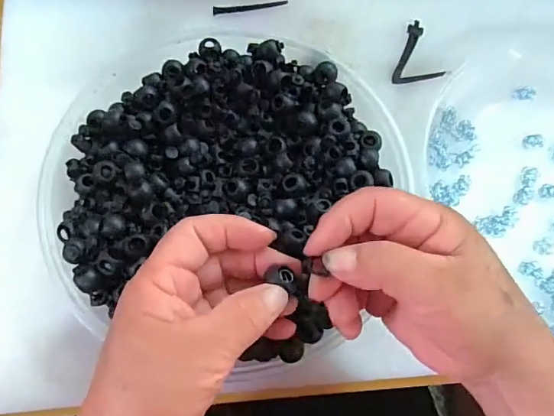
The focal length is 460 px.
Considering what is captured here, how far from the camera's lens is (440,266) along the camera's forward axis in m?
0.195

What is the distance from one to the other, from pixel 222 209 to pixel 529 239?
0.708 ft

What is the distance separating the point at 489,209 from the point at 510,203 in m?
0.017

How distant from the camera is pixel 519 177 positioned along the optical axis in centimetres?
34.3

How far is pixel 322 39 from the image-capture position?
1.244 feet

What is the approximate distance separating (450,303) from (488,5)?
345 mm

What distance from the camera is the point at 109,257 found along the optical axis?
26.2 centimetres

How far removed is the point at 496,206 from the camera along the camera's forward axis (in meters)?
0.334

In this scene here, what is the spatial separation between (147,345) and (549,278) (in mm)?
272

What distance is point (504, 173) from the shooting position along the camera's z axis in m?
0.342

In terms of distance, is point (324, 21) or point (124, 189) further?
point (324, 21)

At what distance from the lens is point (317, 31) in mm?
381

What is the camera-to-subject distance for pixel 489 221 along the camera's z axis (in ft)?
1.079

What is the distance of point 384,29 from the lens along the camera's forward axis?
384mm

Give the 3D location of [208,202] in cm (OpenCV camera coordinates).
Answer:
(-4.5, -0.4, 29.9)

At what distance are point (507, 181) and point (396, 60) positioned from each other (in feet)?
0.416

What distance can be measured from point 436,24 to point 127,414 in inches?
14.53

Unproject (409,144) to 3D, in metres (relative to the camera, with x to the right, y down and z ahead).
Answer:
(0.098, -0.047, 0.345)

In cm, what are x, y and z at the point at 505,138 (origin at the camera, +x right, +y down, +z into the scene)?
(17.2, -5.3, 35.1)

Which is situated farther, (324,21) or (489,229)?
(324,21)

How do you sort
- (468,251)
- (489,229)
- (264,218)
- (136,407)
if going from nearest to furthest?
(136,407) < (468,251) < (264,218) < (489,229)

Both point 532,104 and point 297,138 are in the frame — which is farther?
point 532,104

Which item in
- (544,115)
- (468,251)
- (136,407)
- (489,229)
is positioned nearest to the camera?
(136,407)
